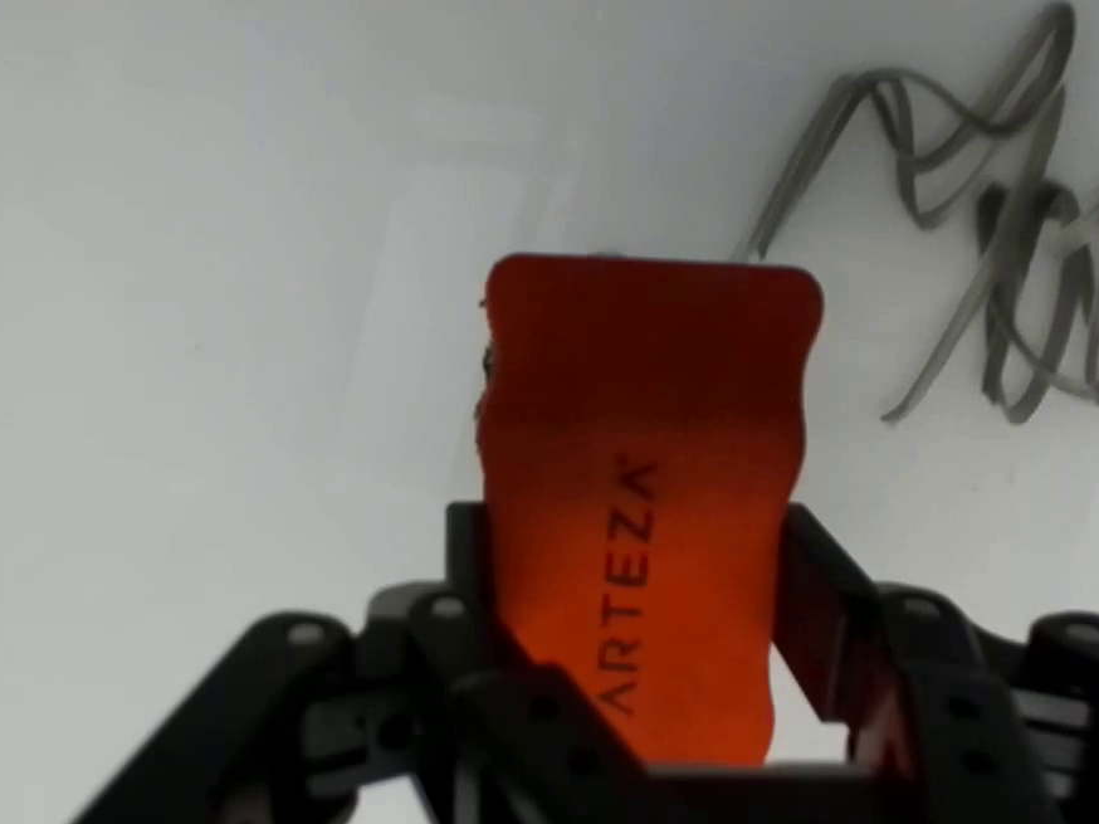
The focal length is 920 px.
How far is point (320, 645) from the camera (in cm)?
11.4
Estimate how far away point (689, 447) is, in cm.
14.9
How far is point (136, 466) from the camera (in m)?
0.275
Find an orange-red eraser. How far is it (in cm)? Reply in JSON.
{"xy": [648, 376], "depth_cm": 14.7}
